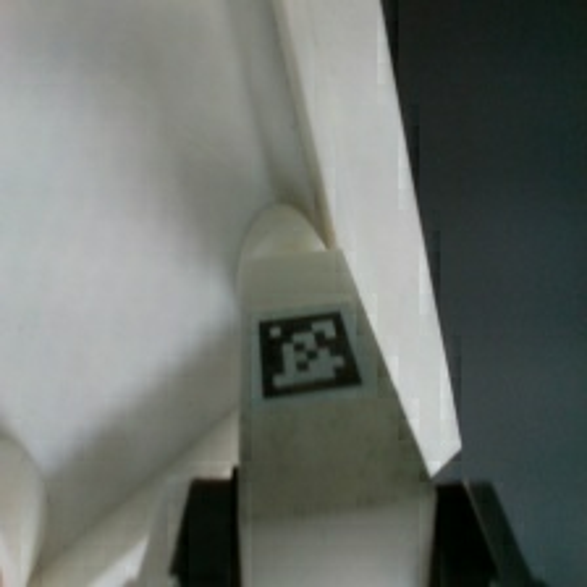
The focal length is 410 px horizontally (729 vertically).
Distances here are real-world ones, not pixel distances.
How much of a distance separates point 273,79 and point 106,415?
0.092m

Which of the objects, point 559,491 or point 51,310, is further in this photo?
point 559,491

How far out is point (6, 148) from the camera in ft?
0.447

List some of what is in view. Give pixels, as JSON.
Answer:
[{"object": "leg", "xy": [321, 394]}]

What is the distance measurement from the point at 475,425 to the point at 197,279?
123mm

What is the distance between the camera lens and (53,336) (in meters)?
0.147

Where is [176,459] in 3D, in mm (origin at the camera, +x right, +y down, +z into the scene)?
(-47, 37, 159)

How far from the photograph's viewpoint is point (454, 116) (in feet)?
0.523

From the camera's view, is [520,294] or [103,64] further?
[520,294]

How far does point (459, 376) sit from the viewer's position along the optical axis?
0.577ft

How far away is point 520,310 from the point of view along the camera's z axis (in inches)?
6.92

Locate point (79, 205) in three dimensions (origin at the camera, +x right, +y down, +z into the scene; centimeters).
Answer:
(-7.4, -1.6, 14.2)

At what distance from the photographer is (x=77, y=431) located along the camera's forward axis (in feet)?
0.500

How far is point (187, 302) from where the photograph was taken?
15.2cm

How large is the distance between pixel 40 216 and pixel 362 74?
11.0 cm

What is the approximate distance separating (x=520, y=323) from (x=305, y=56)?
0.118 m

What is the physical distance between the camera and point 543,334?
17.9cm

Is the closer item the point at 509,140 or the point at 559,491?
the point at 509,140
